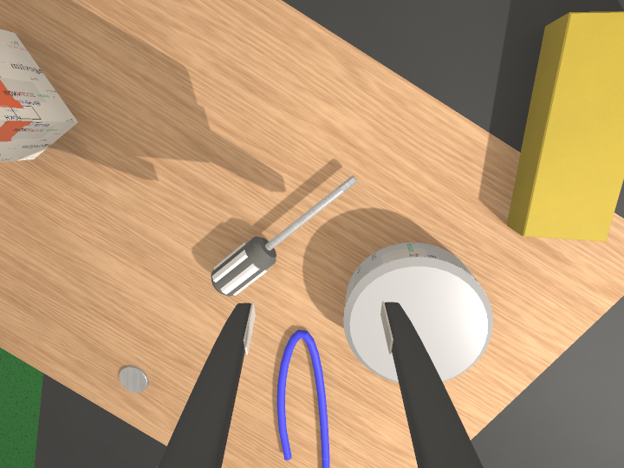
Query: Which is nearer to us in this shot, the coin at x=133, y=379 or the can at x=428, y=303?
Result: can
Query: The block at x=574, y=132 is how far from the camera (m)? Leave out the unit.
Result: 0.171
Query: How do pixel x=89, y=211 and the screwdriver at x=263, y=251 compare, which is closer to the camera?
Result: screwdriver at x=263, y=251
Query: What's the distance from my viewpoint to pixel x=425, y=303 (m)? Leave out the unit.
Result: 0.196
Query: What distance separates pixel x=275, y=107 from the camera (m)? Leave out the unit.
Result: 0.211
Query: Please report the distance between the lens and pixel x=139, y=85. Give it in m. Leave out the unit.
Result: 0.220
Query: Is pixel x=562, y=252 in excess of 0.14 m from the lens?
Result: yes
